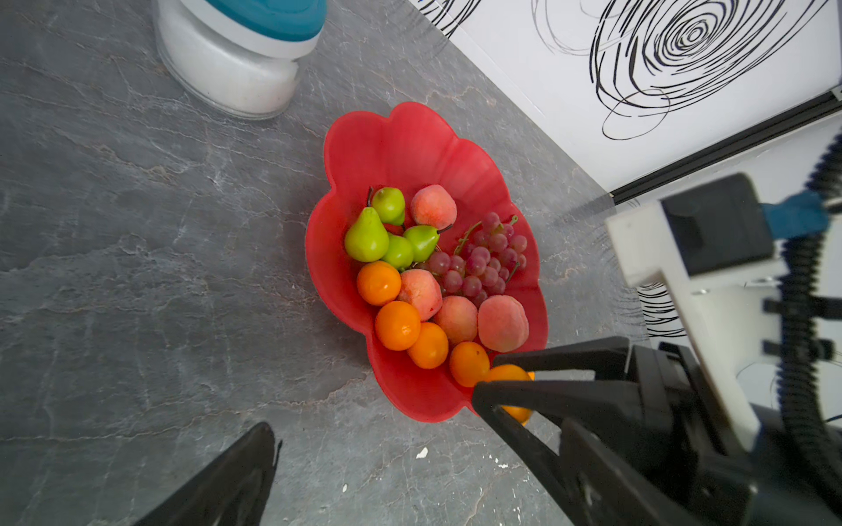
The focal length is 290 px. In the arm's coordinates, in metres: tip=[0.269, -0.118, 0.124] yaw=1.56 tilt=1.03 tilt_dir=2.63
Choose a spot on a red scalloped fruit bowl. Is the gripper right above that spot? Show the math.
Red scalloped fruit bowl: at (400, 136)
Spot straight below the gripper: (293, 417)
Error right in the image ≈ 0.048 m
Error up in the image ≈ 0.210 m
Image right, in the arm's axes = (cos(yaw), sin(yaw)) = (cos(1.56), sin(1.56)) = (0.011, 1.000)
Image up, in the arm's axes = (-sin(yaw), cos(yaw)) = (-1.000, 0.011)
Move = error right × image right + error up × image up = 0.048 × (0.011, 1.000) + 0.210 × (-1.000, 0.011) = (-0.209, 0.050) m
Goal = tip + move = (0.269, -0.118) + (-0.209, 0.050) = (0.060, -0.068) m
Distance to move = √((-0.209)² + 0.050²) = 0.215 m
Lined up (within 0.02 m)? 0.215 ≥ 0.02, so no
